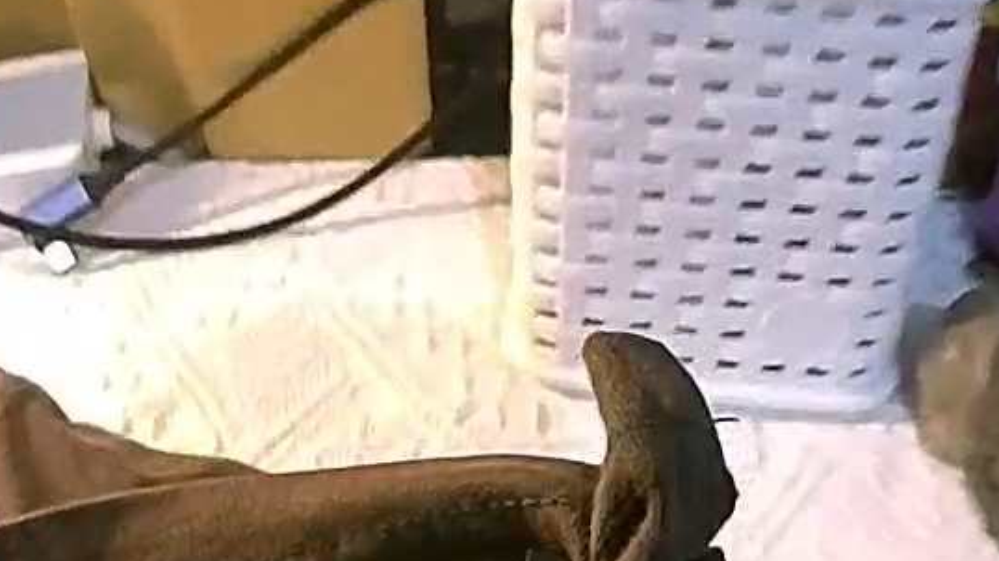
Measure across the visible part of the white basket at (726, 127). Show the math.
Actual size ≈ 9.3 cm
Edges: (514, 120), (952, 130)
Size in pixels = √((952 − 514)² + (130 − 120)²) = 438 px
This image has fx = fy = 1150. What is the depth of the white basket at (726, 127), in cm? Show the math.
Depth = focal length × actual size / size in pixels = 1150 × 9.3 / 438 = 24.4 cm
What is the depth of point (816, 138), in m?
0.234
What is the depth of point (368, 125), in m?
0.343
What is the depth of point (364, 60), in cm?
32.9
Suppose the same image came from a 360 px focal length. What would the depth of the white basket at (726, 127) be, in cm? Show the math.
Depth = focal length × actual size / size in pixels = 360 × 9.3 / 438 = 7.6 cm
